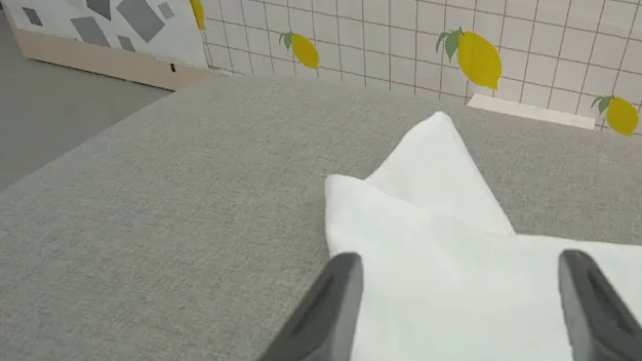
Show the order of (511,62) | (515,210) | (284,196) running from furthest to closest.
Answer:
(511,62) > (284,196) > (515,210)

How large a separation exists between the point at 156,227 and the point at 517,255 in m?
0.177

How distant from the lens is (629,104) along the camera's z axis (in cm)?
77.0

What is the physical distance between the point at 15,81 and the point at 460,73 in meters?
1.091

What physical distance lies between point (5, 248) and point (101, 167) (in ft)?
0.249

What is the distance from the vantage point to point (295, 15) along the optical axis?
1.010m

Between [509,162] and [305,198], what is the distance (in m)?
0.123

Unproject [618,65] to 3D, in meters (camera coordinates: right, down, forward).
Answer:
(0.471, -0.192, 0.751)

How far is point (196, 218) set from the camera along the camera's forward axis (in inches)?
10.80

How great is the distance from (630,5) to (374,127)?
0.600 m

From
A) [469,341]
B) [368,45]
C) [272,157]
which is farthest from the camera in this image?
[368,45]

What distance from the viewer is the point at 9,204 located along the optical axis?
304mm

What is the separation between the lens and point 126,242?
264 millimetres

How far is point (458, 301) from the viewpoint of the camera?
20.6 cm

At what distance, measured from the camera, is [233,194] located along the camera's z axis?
29.2 centimetres

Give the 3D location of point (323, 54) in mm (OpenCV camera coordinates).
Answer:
(8, -241, 1025)

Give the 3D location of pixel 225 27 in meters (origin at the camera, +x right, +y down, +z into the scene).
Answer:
(-0.183, -0.303, 1.108)

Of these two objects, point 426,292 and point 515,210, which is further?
point 515,210

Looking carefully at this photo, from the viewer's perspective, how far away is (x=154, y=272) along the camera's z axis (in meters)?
0.242

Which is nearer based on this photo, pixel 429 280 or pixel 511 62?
pixel 429 280

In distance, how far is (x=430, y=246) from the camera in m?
0.229

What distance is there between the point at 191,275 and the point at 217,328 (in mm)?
37

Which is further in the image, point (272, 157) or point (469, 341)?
point (272, 157)
